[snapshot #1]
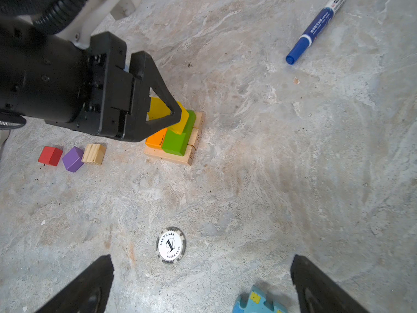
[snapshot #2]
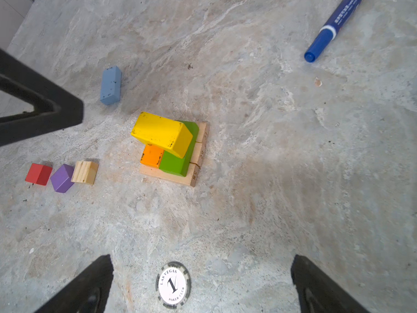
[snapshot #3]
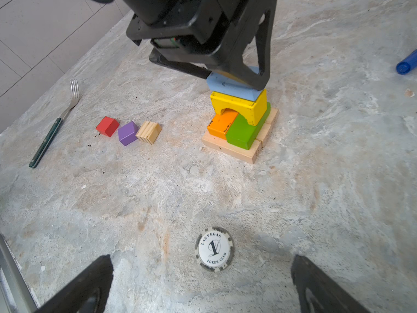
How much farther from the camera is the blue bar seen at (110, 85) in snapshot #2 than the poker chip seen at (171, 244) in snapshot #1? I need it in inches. 3.0 inches
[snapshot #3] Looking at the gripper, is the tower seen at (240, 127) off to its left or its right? Right
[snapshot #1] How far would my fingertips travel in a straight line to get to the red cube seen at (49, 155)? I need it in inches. 14.4 inches
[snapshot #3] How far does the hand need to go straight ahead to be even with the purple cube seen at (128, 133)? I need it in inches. 9.1 inches
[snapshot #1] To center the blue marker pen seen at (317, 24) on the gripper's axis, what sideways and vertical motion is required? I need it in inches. Right: 6.6 inches, up: 5.2 inches
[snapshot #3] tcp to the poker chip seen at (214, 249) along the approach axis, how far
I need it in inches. 2.7 inches
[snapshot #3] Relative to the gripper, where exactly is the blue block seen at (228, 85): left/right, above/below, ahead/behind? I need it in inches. Right: 1.3 inches, up: 2.6 inches, forward: 5.6 inches
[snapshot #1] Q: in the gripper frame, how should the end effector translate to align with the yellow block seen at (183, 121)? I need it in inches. Left: 0.7 inches, up: 1.0 inches
